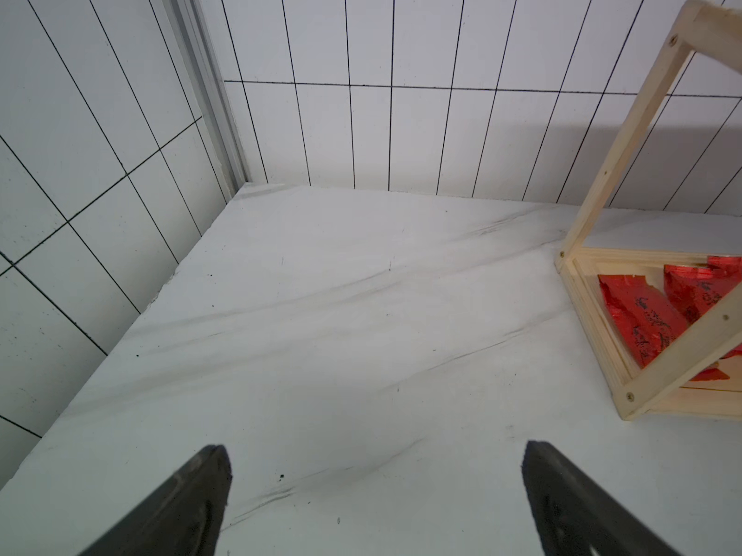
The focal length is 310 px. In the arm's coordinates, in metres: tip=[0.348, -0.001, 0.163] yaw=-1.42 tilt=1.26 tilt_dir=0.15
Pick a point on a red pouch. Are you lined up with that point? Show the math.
Red pouch: pixel (649, 323)
Spot straight below the gripper: (364, 541)
Gap right in the image ~ 0.234 m
Gap up in the image ~ 0.126 m
Image right, in the arm's axes = (cos(yaw), sin(yaw)) = (cos(-1.42), sin(-1.42)) = (0.150, -0.989)
Image up, in the arm's axes = (-sin(yaw), cos(yaw)) = (0.989, 0.150)
Move = gap right * image right + gap up * image up = 0.234 * (0.150, -0.989) + 0.126 * (0.989, 0.150) = (0.160, -0.213) m
Goal = tip + move = (0.348, -0.001) + (0.160, -0.213) = (0.508, -0.214) m
Distance to move = sqrt(0.160**2 + (-0.213)**2) = 0.266 m
Lined up (within 0.02 m)? 0.266 >= 0.02, so no
